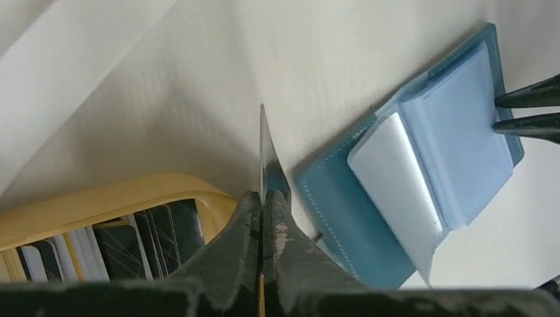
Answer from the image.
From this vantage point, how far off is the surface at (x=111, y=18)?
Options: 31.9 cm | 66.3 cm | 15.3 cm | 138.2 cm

15.3 cm

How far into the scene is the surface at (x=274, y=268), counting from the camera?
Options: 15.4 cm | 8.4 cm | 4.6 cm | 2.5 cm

8.4 cm

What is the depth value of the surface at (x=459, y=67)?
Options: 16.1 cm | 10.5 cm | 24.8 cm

24.8 cm

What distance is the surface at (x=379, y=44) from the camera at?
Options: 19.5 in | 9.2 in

9.2 in

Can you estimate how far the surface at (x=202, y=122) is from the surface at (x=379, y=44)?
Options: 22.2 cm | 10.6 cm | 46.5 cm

10.6 cm

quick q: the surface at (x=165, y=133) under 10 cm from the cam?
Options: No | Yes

No

